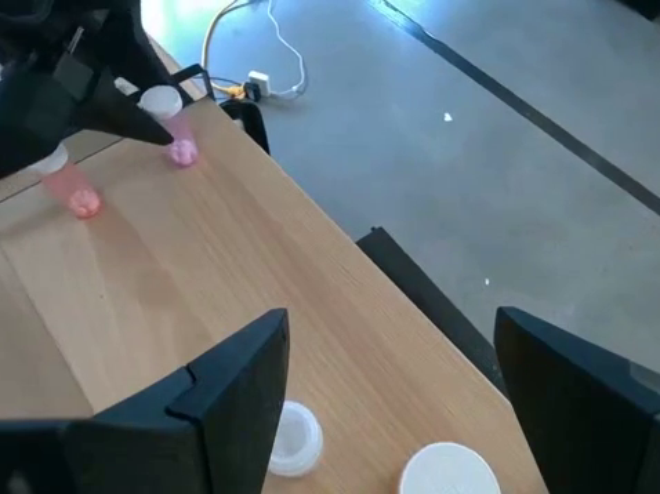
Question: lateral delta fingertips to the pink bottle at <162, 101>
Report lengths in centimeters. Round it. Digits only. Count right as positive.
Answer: -15

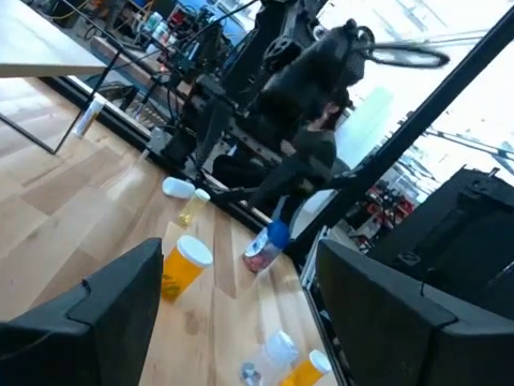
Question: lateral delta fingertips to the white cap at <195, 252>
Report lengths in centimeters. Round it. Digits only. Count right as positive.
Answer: -3

